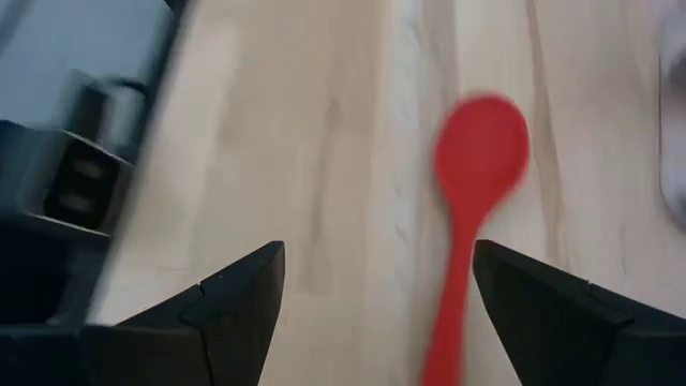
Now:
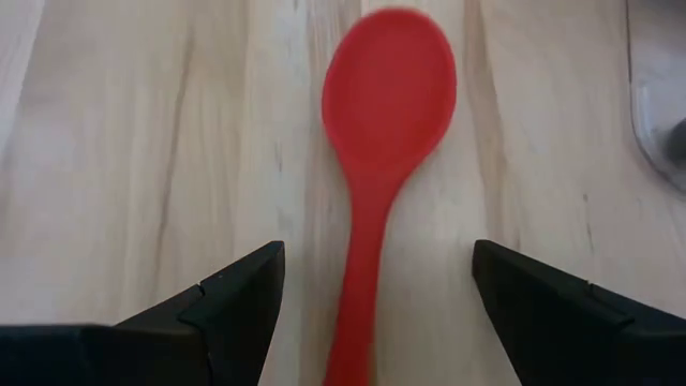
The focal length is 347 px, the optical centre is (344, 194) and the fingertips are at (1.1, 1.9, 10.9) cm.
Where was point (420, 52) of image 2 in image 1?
[504, 125]
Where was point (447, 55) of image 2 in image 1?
[522, 125]
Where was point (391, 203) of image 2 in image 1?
[481, 229]
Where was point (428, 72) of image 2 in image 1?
[509, 139]
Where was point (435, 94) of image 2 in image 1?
[513, 151]
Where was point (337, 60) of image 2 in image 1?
[444, 128]
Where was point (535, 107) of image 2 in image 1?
[586, 166]
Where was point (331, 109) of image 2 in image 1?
[439, 160]
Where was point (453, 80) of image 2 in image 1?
[527, 142]
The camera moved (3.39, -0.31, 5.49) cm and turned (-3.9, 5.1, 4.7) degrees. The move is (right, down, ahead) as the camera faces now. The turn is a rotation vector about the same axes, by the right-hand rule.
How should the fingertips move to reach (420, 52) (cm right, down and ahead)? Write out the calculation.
In image 1: (504, 125)
Lens distortion: small
With the camera's turn undone = (504, 125) rotated by (3.9, -5.1, -4.7) degrees = (463, 92)
Shift in x = 463 − 420 = 43 px
Pixels from centre = 463 − 344 = 119 px
Depth = (focal length × move right − pixels from centre × move ahead) / shift = (347 × 3.39 − 119 × 5.49) / 43 = (1176.33 − 653.31) / 43 = 523.02 / 43 = 12.2 cm
Right of the camera = (x − centre x) × depth / focal length = (420 − 344) × 12.2 / 347 = 2.7 cm
Down from the camera = (y − centre y) × depth / focal length = (52 − 194) × 12.2 / 347 = -5.0 cm
From the fingertips = (right, down, depth) − fingertips = (2.7, -5.0, 12.2) − (1.1, 1.9, 10.9) = (1.6, -6.9, 1.3) cm
Between the fingers? no
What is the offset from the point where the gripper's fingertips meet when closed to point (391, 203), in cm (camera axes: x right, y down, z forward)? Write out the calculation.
In image 1: (481, 229)
Lens distortion: small
With the camera's turn undone = (481, 229) rotated by (3.9, -5.1, -4.7) degrees = (447, 195)
Shift in x = 447 − 391 = 56 px
Pixels from centre = 447 − 344 = 103 px
Depth = (focal length × move right − pixels from centre × move ahead) / shift = (347 × 3.39 − 103 × 5.49) / 56 = (1176.33 − 565.47) / 56 = 610.86 / 56 = 10.9 cm
Right of the camera = (x − centre x) × depth / focal length = (391 − 344) × 10.9 / 347 = 1.5 cm
Down from the camera = (y − centre y) × depth / focal length = (203 − 194) × 10.9 / 347 = 0.3 cm
From the fingertips = (right, down, depth) − fingertips = (1.5, 0.3, 10.9) − (1.1, 1.9, 10.9) = (0.4, -1.6, 0.0) cm
Between the fingers? maybe
